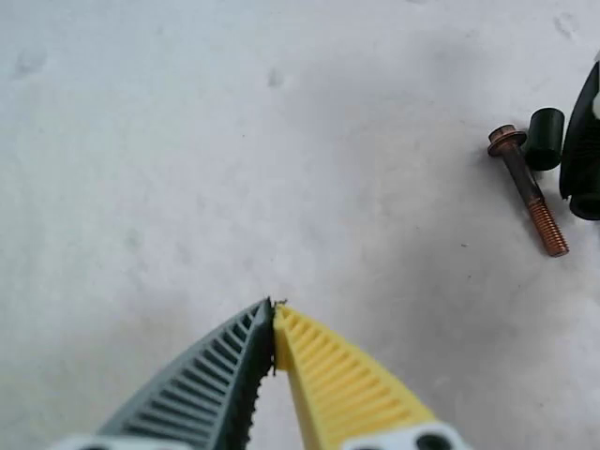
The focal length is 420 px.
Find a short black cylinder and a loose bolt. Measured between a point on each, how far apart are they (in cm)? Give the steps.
Short black cylinder: pixel (544, 140), depth ≈ 23.4 cm
Loose bolt: pixel (529, 201), depth ≈ 22.8 cm
Gap across the image ≈ 3.6 cm
Depth gap = 23.4 - 22.8 = 0.6 cm
Straight-line distance = sqrt(gap across the image^2 + depth gap^2) = sqrt(3.6^2 + 0.6^2) = 3.6 cm
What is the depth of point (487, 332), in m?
0.20
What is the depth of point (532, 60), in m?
0.29
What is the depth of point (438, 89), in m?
0.28
